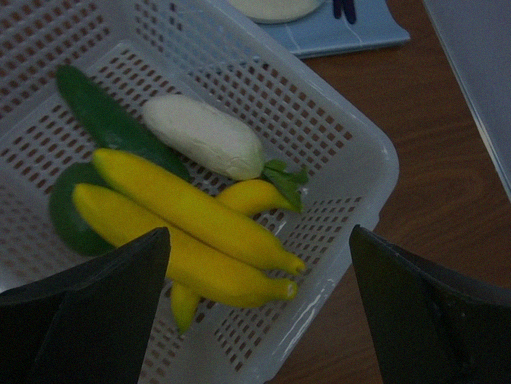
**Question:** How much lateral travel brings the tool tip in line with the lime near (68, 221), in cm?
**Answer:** 15.0cm to the left

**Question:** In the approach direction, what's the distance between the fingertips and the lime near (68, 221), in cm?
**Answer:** About 5.9cm

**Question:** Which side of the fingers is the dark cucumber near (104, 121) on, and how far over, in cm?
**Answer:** 14.1cm to the left

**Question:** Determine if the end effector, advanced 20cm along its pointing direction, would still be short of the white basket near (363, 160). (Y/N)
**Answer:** N

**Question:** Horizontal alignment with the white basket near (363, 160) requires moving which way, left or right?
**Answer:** Right

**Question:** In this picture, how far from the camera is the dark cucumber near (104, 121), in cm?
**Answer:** About 28.1cm

